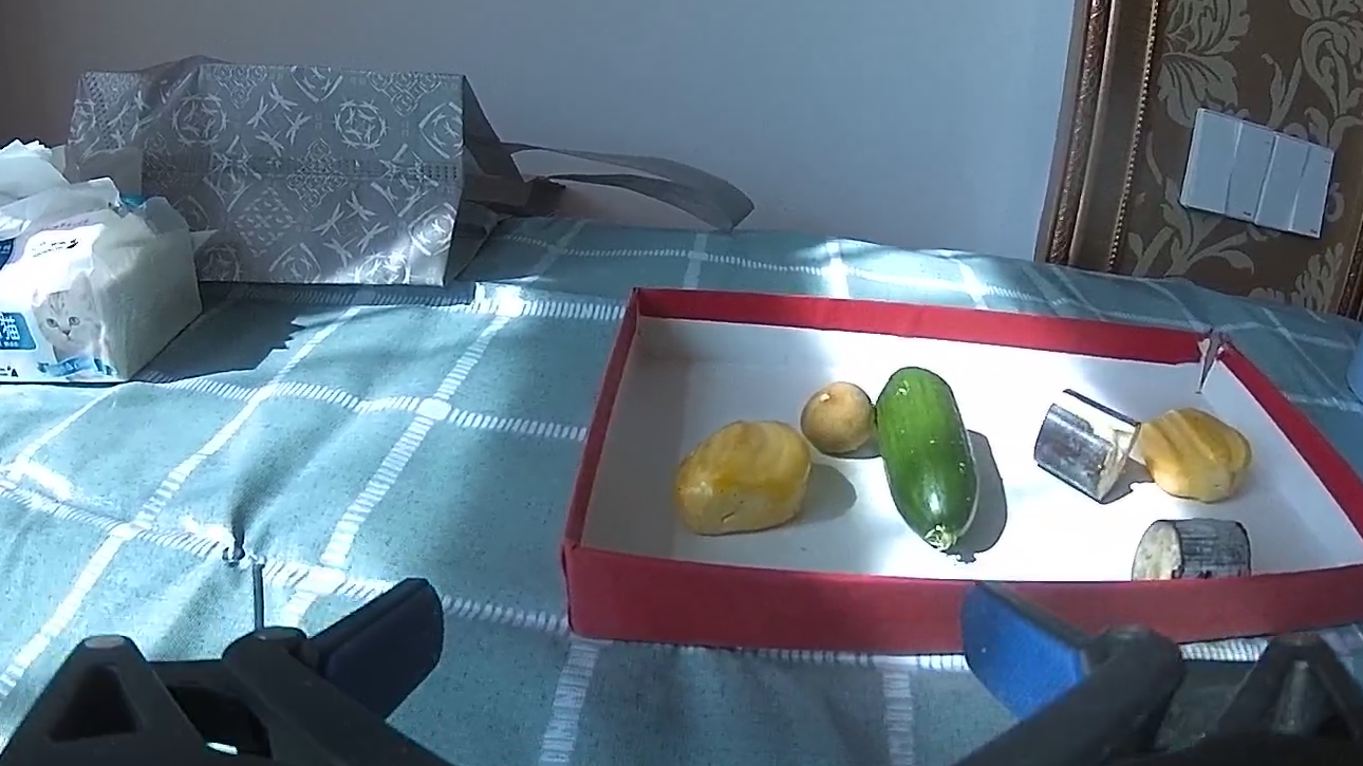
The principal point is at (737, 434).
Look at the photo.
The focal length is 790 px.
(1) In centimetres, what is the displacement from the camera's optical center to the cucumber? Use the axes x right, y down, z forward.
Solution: (7.6, 2.1, 25.9)
